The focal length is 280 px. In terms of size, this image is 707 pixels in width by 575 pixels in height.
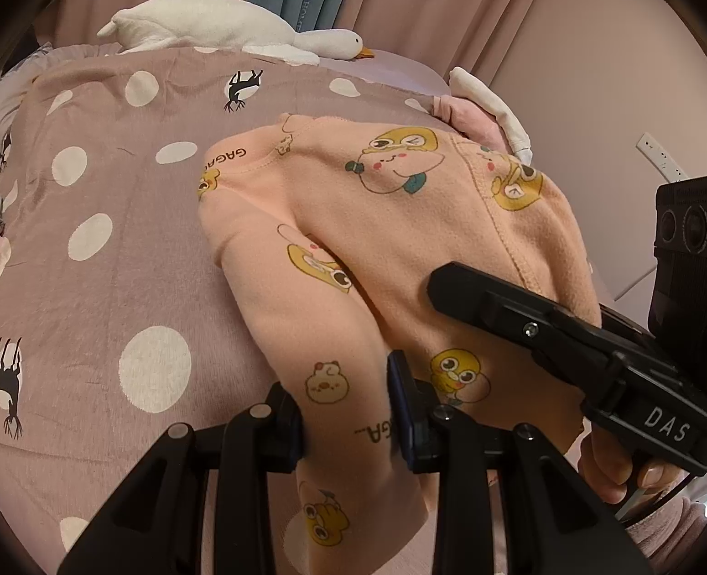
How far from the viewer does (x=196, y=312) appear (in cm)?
20.5

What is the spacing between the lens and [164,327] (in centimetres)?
18.8

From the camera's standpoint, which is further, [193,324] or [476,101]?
[476,101]

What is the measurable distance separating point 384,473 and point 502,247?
0.092 meters

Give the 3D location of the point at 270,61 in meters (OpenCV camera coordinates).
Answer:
(-0.167, -0.452, 0.408)

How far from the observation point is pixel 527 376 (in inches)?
3.51

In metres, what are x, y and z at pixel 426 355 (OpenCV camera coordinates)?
(0.028, 0.026, 0.104)

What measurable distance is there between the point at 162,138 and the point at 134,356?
0.350 m

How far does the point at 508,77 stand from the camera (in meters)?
0.954

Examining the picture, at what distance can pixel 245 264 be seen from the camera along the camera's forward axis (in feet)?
0.347

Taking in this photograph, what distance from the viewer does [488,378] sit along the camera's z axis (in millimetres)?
97

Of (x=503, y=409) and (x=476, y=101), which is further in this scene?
(x=476, y=101)

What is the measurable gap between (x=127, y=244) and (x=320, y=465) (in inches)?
11.01

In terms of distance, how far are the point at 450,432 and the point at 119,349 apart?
23.6cm

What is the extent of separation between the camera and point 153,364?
169mm

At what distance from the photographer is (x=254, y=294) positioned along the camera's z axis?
0.101 m

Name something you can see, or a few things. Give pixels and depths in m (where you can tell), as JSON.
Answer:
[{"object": "peach fleece garment", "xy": [402, 227], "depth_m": 0.107}, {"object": "dotted blanket", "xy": [105, 273]}]

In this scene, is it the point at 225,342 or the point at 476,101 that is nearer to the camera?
the point at 225,342
